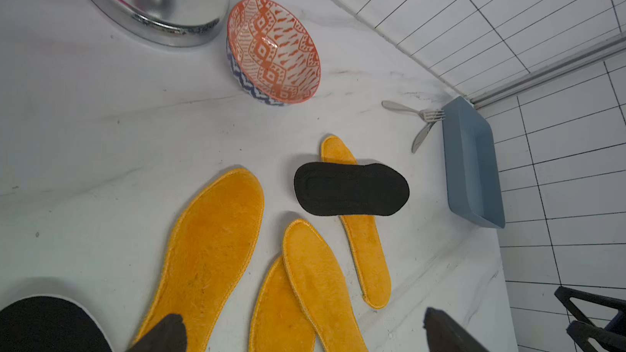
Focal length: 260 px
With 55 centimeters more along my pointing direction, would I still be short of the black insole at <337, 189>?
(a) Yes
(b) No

(b) No

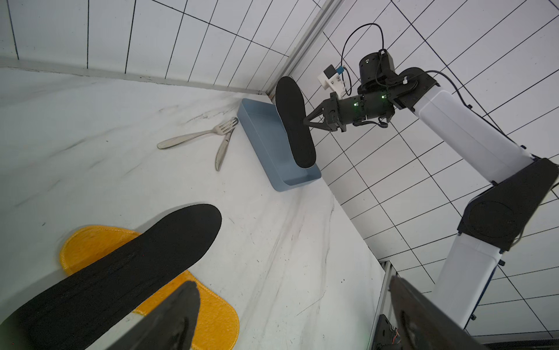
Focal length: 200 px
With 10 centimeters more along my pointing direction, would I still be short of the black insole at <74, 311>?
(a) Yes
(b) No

(b) No

